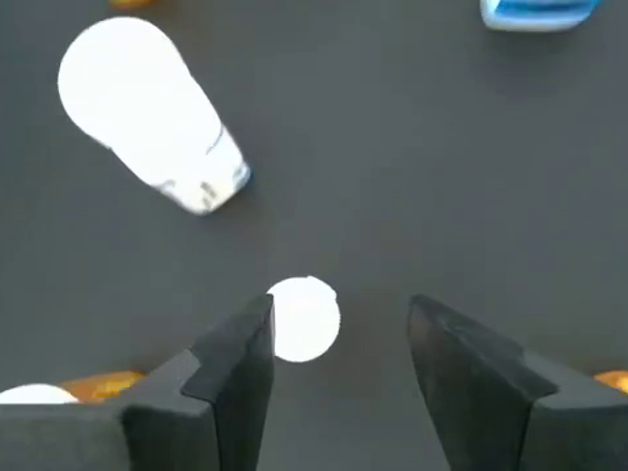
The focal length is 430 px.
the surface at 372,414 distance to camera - 0.191 meters
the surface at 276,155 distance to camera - 0.214 meters
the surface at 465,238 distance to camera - 0.202 meters
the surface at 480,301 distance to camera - 0.197 meters
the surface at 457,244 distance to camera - 0.202 meters
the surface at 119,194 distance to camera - 0.216 meters
